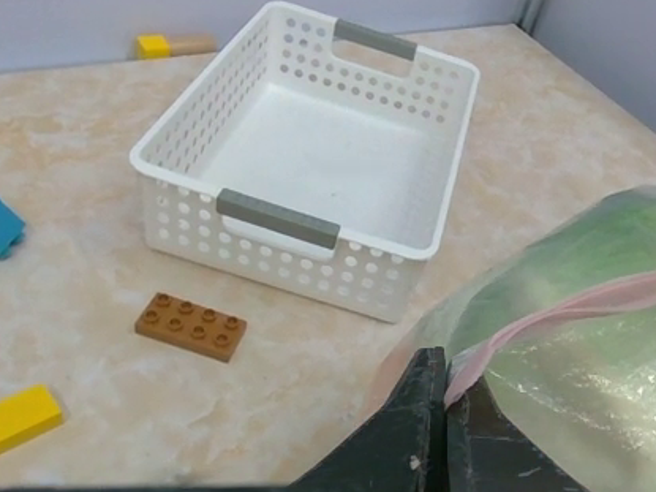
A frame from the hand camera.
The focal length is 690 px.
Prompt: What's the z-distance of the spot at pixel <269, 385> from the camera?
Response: Estimated at 17.9 inches.

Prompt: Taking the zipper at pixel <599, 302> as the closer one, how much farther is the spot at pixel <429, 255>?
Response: by 10.7 inches

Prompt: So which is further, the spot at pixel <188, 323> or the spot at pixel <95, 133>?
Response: That's the spot at pixel <95, 133>.

